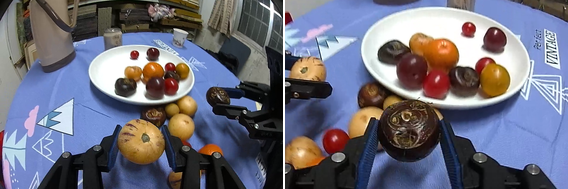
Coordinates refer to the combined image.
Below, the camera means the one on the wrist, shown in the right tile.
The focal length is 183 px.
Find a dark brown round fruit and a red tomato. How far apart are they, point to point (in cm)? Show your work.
Dark brown round fruit: pixel (408, 130), depth ≈ 10.8 cm
Red tomato: pixel (335, 139), depth ≈ 16.0 cm
Gap across the image ≈ 7.6 cm
Depth gap = 16.0 - 10.8 = 5.2 cm
Total distance = √(gap across the image² + depth gap²) = √(7.6² + 5.2²) = 9.2 cm
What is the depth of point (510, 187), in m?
0.06
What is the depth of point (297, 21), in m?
0.45
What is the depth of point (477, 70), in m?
0.23
